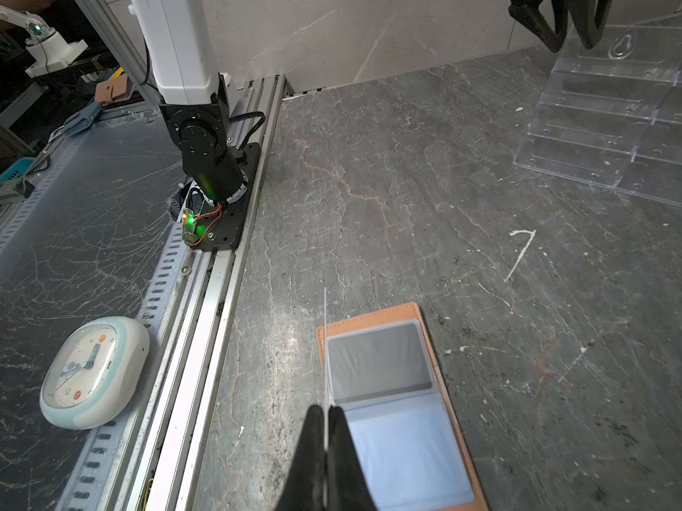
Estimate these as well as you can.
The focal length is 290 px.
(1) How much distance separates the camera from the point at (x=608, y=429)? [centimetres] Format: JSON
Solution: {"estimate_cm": 22.3}
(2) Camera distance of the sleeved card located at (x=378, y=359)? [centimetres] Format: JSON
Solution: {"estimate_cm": 26.4}
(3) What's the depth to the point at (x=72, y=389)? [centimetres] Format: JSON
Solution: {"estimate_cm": 26.6}
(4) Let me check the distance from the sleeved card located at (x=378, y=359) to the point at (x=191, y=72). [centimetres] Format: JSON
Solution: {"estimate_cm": 31.6}
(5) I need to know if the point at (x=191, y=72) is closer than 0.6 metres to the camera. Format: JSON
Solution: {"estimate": true}
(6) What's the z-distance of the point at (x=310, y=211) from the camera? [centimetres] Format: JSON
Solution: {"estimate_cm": 38.7}
